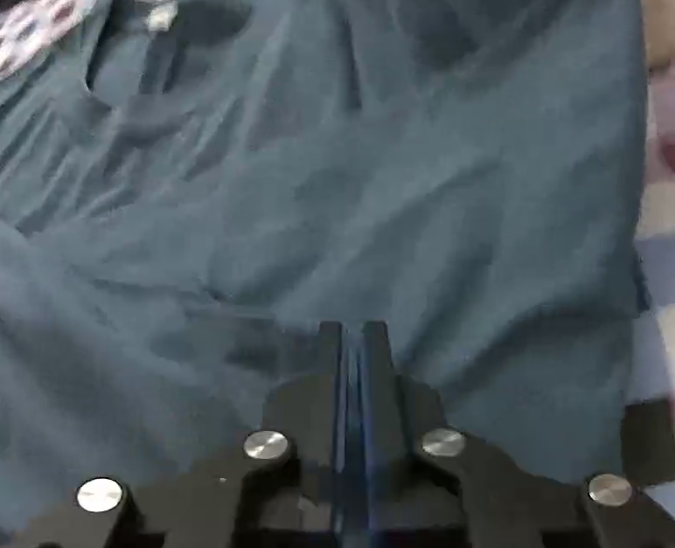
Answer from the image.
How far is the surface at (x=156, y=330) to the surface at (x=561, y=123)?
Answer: 5.8 in
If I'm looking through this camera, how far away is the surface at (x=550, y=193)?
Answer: 5.6 in
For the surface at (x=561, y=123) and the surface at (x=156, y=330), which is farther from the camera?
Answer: The surface at (x=156, y=330)
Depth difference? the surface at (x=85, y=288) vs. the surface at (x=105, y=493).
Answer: 5.0 in
